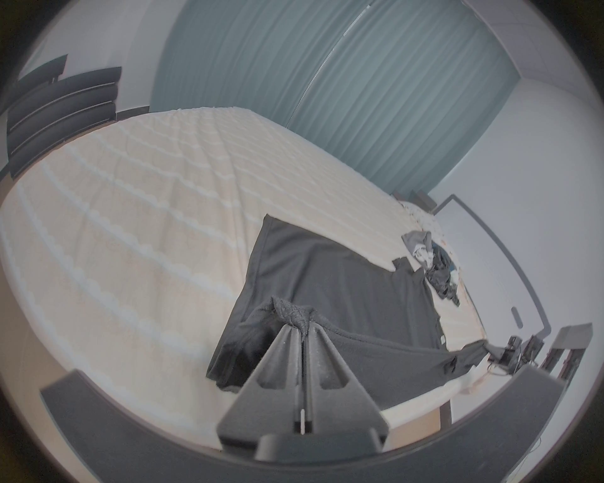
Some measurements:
In this image, the depth of pixel x=401, y=335 is roughly 0.269 m.
From the viewpoint of this photo, pixel x=404, y=125 is 1.201 m away.
Relative to the camera, pixel x=205, y=220 sits at a depth of 0.234 m.
Out of pixel x=169, y=296 and pixel x=373, y=218, closest to the camera is pixel x=169, y=296.
